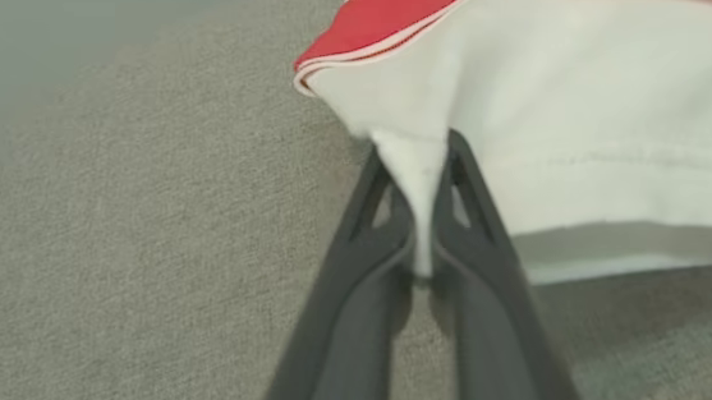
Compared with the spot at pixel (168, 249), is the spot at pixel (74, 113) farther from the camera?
Yep

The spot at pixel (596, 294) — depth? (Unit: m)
0.175

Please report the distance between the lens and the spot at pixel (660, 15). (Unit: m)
0.158

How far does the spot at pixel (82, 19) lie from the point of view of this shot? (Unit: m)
0.677

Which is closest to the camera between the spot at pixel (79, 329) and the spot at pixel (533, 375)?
spot at pixel (533, 375)

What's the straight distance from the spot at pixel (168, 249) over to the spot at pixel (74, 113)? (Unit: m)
0.144

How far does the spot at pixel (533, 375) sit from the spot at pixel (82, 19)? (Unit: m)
0.719

